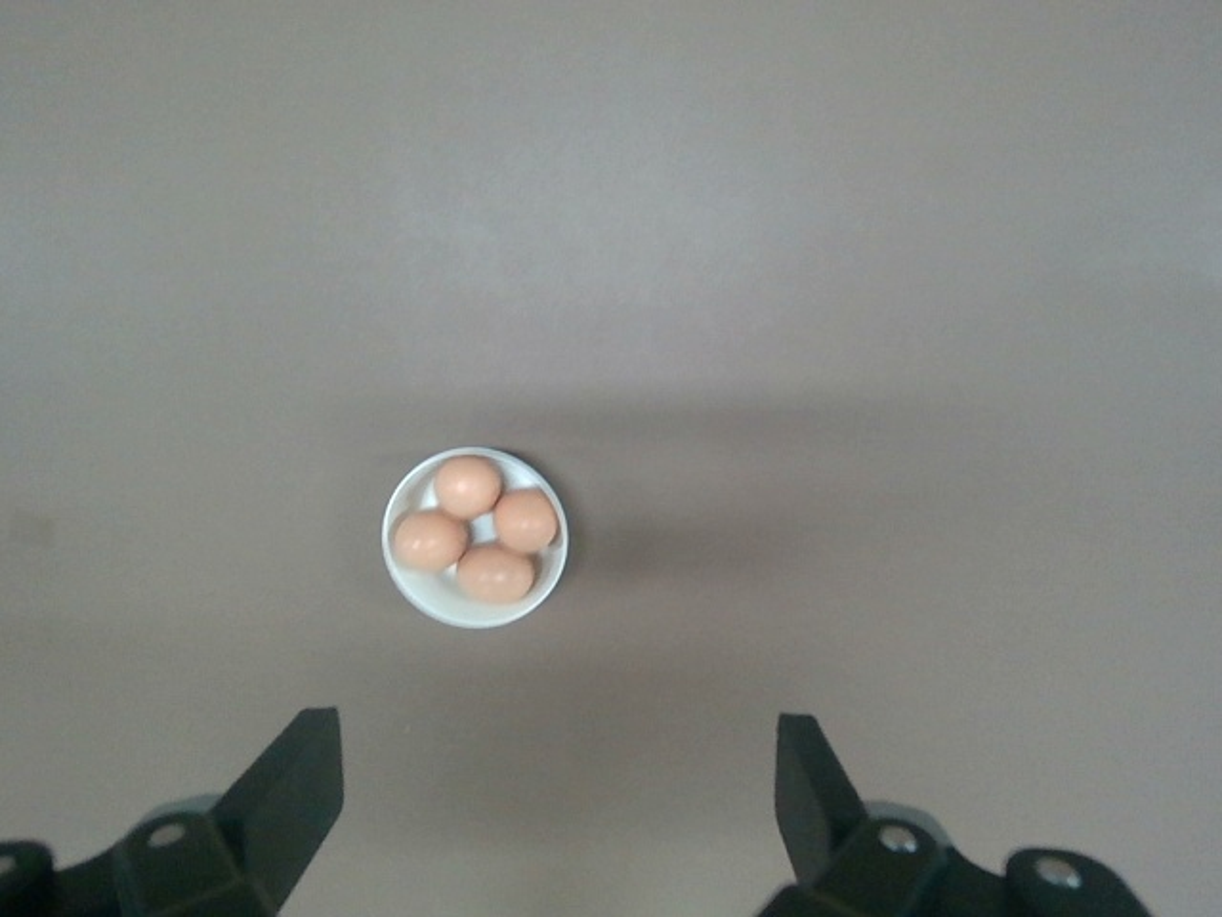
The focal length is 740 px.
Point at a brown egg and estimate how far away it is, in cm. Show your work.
Position in the image: (493, 574)
Edges: (457, 574), (533, 574)
Apparent size = 533 - 457 = 76 px
Actual size ≈ 5.0 cm
Depth = focal length * actual size / apparent size = 740 * 5.0 / 76 = 48.7 cm
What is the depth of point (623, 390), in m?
0.504
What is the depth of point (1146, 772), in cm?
56.0
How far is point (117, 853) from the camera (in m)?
0.103
